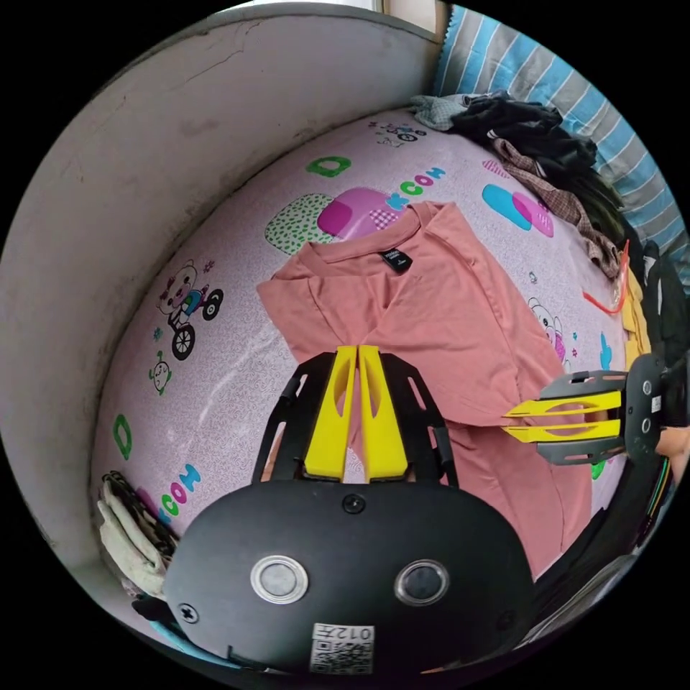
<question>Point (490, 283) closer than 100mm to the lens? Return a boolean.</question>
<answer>False</answer>
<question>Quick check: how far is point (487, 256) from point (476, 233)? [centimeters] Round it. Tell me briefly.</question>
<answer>The real-world distance between point (487, 256) and point (476, 233) is approximately 6cm.</answer>
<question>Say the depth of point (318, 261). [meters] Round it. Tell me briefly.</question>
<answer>Point (318, 261) is at a depth of 0.22m.</answer>
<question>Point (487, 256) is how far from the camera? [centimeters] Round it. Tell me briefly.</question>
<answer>The z-distance from the camera to point (487, 256) is 21cm.</answer>
